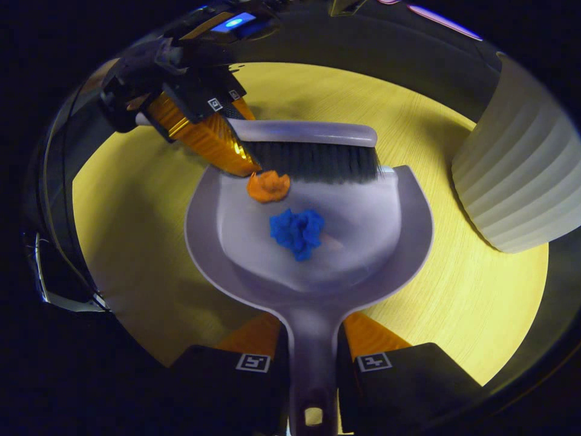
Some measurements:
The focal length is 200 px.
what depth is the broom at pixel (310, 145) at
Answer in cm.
I'd say 15.7 cm.
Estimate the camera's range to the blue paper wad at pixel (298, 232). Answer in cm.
Somewhere near 15.7 cm.
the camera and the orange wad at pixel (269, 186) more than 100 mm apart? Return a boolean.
true
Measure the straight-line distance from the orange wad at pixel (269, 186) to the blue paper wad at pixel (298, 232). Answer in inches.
approx 2.0 in
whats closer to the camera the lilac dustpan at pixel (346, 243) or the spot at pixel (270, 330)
Looks like the spot at pixel (270, 330).
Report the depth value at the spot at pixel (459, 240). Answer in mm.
Looks like 141 mm.
